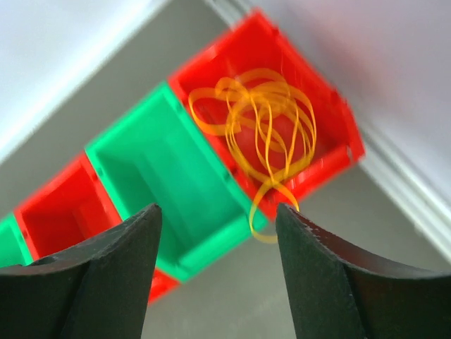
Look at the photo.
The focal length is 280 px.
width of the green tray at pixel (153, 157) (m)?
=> 0.117
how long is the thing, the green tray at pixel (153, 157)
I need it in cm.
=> 18.6
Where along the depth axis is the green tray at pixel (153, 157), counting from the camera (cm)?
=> 37.1
